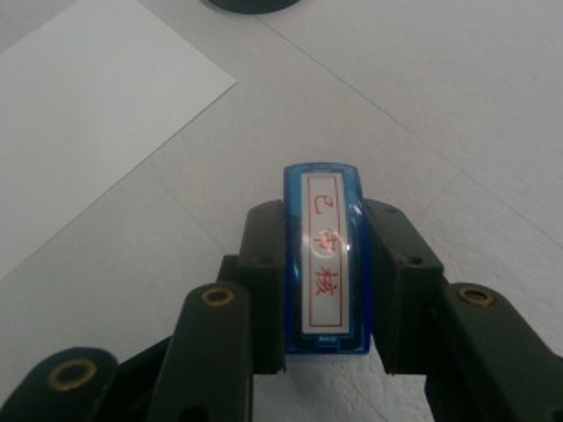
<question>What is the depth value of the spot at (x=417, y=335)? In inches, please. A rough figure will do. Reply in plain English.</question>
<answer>Relative to the camera, the spot at (x=417, y=335) sits at a depth of 3 inches.</answer>
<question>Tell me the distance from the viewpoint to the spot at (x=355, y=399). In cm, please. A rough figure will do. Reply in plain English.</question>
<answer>From the lens, the spot at (x=355, y=399) is about 13 centimetres away.</answer>
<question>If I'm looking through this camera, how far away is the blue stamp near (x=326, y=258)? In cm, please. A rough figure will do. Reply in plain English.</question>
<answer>In this image, the depth of the blue stamp near (x=326, y=258) is roughly 9 centimetres.</answer>
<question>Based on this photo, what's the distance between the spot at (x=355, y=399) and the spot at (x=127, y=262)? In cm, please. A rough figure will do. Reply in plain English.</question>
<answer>Going straight from the spot at (x=355, y=399) to the spot at (x=127, y=262) covers 10 centimetres.</answer>
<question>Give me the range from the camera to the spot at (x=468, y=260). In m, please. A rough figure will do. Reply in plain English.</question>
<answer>The spot at (x=468, y=260) lies at roughly 0.15 metres from the camera.</answer>
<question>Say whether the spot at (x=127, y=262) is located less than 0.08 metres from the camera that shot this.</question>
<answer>No.</answer>
